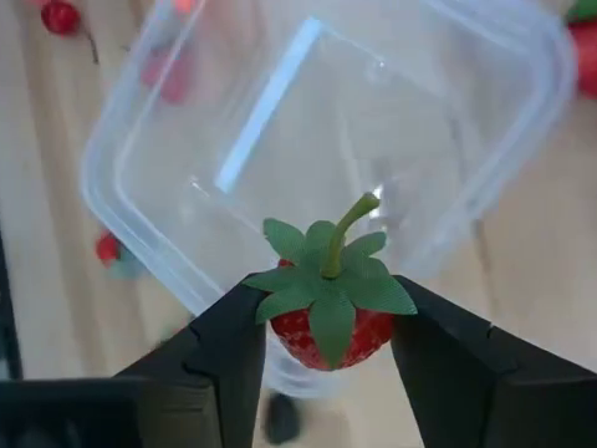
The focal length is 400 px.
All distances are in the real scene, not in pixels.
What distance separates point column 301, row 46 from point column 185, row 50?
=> Around 0.086 m.
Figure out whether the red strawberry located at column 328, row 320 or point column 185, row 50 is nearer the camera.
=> The red strawberry located at column 328, row 320.
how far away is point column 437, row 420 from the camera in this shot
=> Around 0.078 m.
